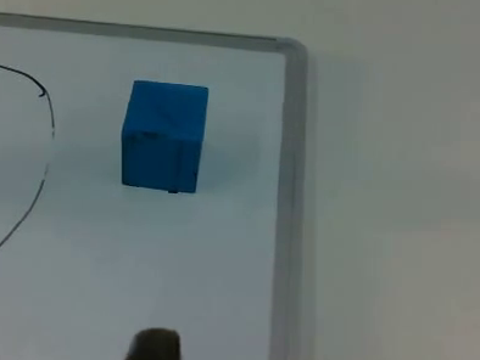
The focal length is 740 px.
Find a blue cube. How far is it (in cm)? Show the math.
Pixel: (165, 135)
Opposite edges: (156, 188), (169, 83)
Span in pixels = √((169 - 156)² + (188 - 83)²) = 106 px
True span ≈ 6.9 cm
Depth = focal length × true span / span in pixels = 740 × 6.9 / 106 = 48.2 cm
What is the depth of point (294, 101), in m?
0.550
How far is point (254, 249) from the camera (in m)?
0.460
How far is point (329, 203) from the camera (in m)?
0.490
